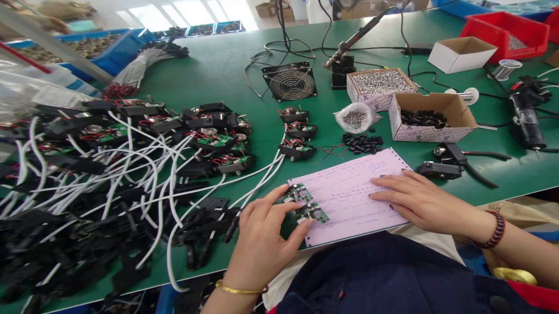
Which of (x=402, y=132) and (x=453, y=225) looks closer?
(x=453, y=225)

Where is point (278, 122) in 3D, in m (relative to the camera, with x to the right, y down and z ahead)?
(-0.004, -0.122, 0.498)

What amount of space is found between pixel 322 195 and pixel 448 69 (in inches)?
24.29

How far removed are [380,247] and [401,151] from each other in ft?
0.810

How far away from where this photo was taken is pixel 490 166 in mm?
270

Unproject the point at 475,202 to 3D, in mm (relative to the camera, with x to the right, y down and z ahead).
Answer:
(331, 112, 250)

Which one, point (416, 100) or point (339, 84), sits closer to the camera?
point (416, 100)

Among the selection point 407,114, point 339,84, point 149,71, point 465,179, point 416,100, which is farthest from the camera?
point 149,71

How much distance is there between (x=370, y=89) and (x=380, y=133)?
0.144m

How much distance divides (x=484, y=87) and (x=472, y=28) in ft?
0.943

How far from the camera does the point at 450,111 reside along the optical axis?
321 millimetres

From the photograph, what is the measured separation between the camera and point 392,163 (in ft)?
1.116

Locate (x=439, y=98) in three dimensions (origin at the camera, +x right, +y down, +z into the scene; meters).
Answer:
(0.348, -0.172, 0.312)

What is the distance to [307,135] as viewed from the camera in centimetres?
40.9

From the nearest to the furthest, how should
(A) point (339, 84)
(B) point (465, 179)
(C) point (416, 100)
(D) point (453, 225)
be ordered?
(D) point (453, 225)
(B) point (465, 179)
(C) point (416, 100)
(A) point (339, 84)

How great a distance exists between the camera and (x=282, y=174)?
1.327ft

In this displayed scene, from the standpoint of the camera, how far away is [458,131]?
266 millimetres

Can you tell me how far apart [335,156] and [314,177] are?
0.074 meters

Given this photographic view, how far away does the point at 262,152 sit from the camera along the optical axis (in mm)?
455

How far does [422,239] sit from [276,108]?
59.1cm

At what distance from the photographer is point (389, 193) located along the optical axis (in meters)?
0.279

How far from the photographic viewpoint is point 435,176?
272 mm

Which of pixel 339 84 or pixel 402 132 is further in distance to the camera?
pixel 339 84
